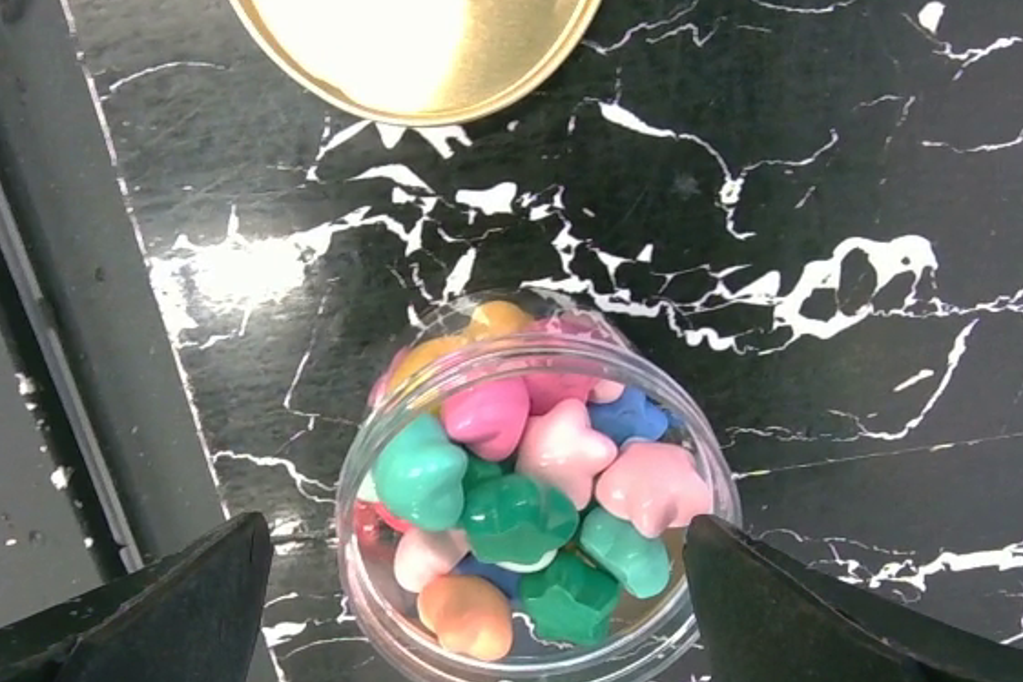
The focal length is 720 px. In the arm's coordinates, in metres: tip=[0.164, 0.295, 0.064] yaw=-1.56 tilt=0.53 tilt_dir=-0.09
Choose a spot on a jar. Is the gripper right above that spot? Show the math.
Jar: pixel (527, 336)
Where the gripper would land: (476, 529)
Error right in the picture: about 0.011 m
Error up in the picture: about 0.038 m
Picture right, in the arm's axes = (cos(yaw), sin(yaw)) = (cos(-1.56), sin(-1.56)) = (0.011, -1.000)
Picture up, in the arm's axes = (-sin(yaw), cos(yaw)) = (1.000, 0.011)
Move = error right * picture right + error up * picture up = 0.011 * (0.011, -1.000) + 0.038 * (1.000, 0.011) = (0.038, -0.011) m
Target = tip + move = (0.164, 0.295) + (0.038, -0.011) = (0.202, 0.284) m
Length of the move = sqrt(0.038^2 + (-0.011)^2) = 0.040 m
Lined up (within 0.02 m)? 0.040 >= 0.02, so no
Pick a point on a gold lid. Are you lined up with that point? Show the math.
Gold lid: pixel (418, 59)
Where the gripper would land: (476, 529)
Error right in the picture: about -0.010 m
Error up in the picture: about 0.095 m
Picture right, in the arm's axes = (cos(yaw), sin(yaw)) = (cos(-1.56), sin(-1.56)) = (0.011, -1.000)
Picture up, in the arm's axes = (-sin(yaw), cos(yaw)) = (1.000, 0.011)
Move = error right * picture right + error up * picture up = -0.010 * (0.011, -1.000) + 0.095 * (1.000, 0.011) = (0.095, 0.011) m
Target = tip + move = (0.164, 0.295) + (0.095, 0.011) = (0.259, 0.306) m
Length of the move = sqrt(0.095^2 + 0.011^2) = 0.096 m
Lined up (within 0.02 m)? 0.096 >= 0.02, so no
